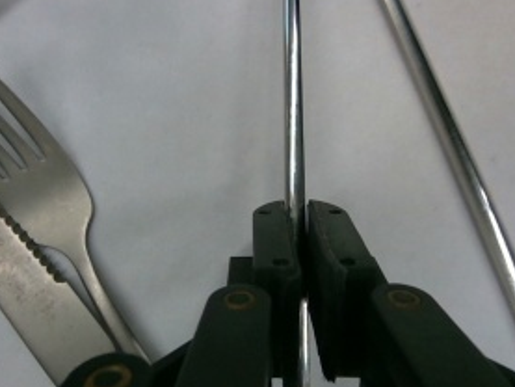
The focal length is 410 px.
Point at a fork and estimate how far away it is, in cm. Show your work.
Location: (36, 183)
Edges: (5, 209), (67, 156)
Span in the image = √((67 - 5)² + (209 - 156)²) = 82 px
True span ≈ 2.4 cm
Depth = focal length · true span / span in the image = 410 · 2.4 / 82 = 12.0 cm
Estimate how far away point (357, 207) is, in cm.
13.0
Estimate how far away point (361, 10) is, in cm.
12.8
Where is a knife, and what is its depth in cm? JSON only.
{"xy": [60, 332], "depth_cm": 12.1}
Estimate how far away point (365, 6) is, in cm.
12.8
